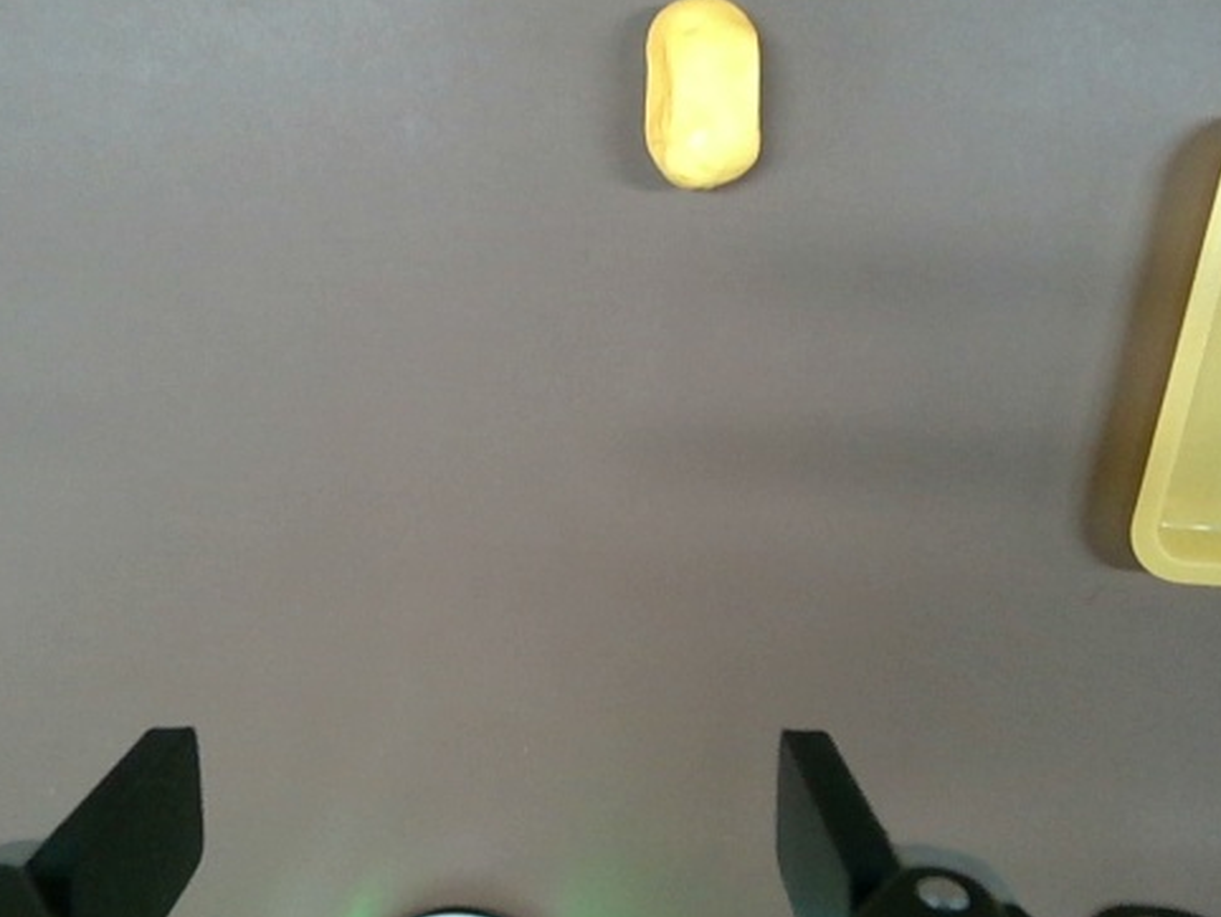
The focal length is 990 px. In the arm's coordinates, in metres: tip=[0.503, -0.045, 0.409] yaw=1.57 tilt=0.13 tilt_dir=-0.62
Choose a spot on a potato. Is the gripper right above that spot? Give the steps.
Potato: at (702, 92)
Going straight down, the gripper lands at: (588, 394)
Gap right in the image ≈ 0.059 m
Gap up in the image ≈ 0.155 m
Image right, in the arm's axes = (cos(yaw), sin(yaw)) = (cos(1.57), sin(1.57)) = (0.001, 1.000)
Image up, in the arm's axes = (-sin(yaw), cos(yaw)) = (-1.000, 0.001)
Move = gap right · image right + gap up · image up = 0.059 · (0.001, 1.000) + 0.155 · (-1.000, 0.001) = (-0.155, 0.059) m
Target = tip + move = (0.503, -0.045) + (-0.155, 0.059) = (0.348, 0.014) m
Distance to move = √((-0.155)² + 0.059²) = 0.166 m
Lined up (within 0.02 m)? 0.166 ≥ 0.02, so no
